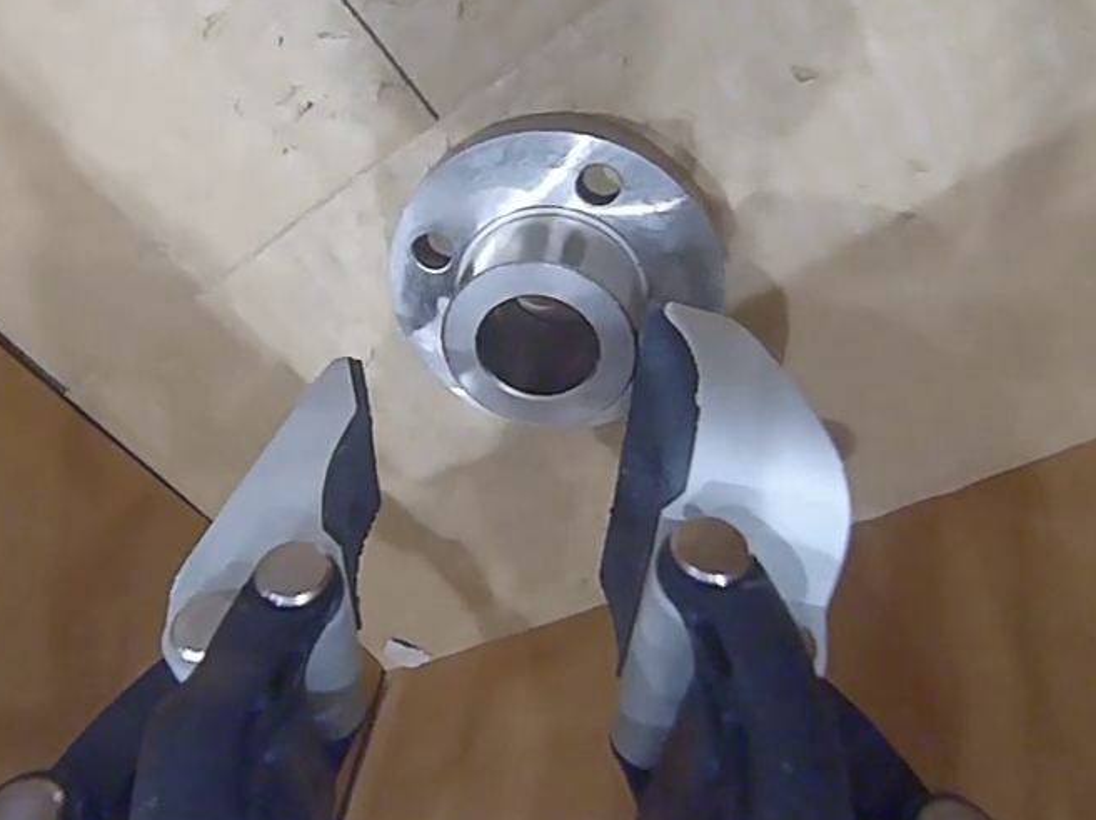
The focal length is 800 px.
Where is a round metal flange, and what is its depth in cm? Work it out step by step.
Location: (542, 235)
Edge pixels: (443, 378), (659, 151)
Apparent size = √((659 − 443)² + (378 − 151)²) = 313 px
True size ≈ 5.0 cm
Distance = focal length × true size ÷ apparent size = 800 × 5.0 ÷ 313 = 12.8 cm
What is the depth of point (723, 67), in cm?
11.4
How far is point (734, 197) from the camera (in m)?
0.12
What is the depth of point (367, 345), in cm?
15.9
